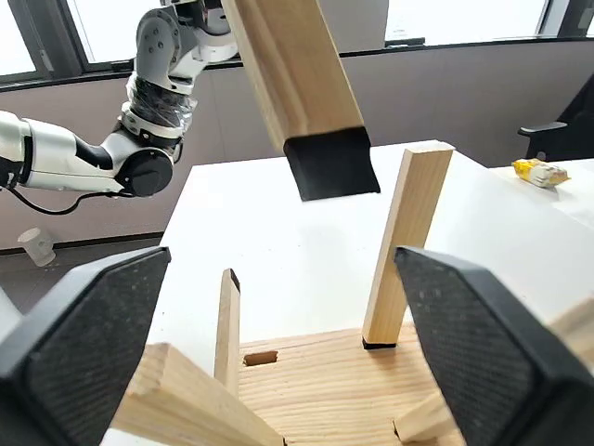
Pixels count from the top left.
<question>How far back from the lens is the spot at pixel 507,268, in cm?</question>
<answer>In camera coordinates, the spot at pixel 507,268 has a depth of 42.5 centimetres.</answer>
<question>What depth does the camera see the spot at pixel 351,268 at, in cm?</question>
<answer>The z-distance from the camera to the spot at pixel 351,268 is 45.4 centimetres.</answer>
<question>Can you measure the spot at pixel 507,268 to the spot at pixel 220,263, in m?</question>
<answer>From the spot at pixel 507,268 to the spot at pixel 220,263 it is 0.452 metres.</answer>
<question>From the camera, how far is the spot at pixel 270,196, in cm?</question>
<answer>The estimated depth of the spot at pixel 270,196 from the camera is 66.1 centimetres.</answer>
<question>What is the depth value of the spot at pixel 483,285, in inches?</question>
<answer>From the lens, the spot at pixel 483,285 is about 2.5 inches away.</answer>
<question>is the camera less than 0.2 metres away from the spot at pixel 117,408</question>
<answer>Yes.</answer>
